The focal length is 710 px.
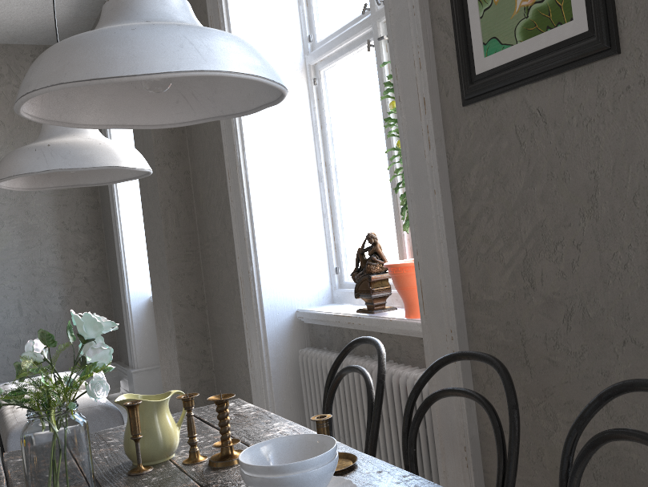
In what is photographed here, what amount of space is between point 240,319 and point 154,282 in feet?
3.12

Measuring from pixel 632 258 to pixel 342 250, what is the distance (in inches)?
83.2

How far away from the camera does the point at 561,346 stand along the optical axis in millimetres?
1653

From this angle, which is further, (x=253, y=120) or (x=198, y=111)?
(x=253, y=120)

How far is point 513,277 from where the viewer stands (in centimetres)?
178

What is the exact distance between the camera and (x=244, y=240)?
135 inches

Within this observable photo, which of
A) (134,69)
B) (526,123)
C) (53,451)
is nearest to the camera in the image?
(134,69)

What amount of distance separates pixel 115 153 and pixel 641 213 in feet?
3.97

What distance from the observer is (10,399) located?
1486 mm

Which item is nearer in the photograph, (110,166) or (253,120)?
(110,166)

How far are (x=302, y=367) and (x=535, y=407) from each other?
67.2 inches

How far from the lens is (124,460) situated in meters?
1.87

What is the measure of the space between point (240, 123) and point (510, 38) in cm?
189

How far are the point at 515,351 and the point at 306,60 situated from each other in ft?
7.10

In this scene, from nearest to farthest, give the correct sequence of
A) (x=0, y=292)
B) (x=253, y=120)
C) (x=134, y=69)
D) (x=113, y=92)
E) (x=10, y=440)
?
1. (x=134, y=69)
2. (x=113, y=92)
3. (x=253, y=120)
4. (x=10, y=440)
5. (x=0, y=292)

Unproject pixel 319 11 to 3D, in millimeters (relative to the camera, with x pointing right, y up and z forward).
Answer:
(-19, 1138, 3479)

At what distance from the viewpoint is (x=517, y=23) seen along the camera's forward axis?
166 cm

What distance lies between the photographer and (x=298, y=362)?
3.44m

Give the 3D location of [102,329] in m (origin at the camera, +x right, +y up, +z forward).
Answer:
(-0.49, -0.19, 1.61)

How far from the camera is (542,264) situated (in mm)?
1678

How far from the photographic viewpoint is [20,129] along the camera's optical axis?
6640 millimetres

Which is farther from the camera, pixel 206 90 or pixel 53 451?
pixel 53 451

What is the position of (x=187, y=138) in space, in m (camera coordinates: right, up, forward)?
(-0.79, 0.61, 4.18)
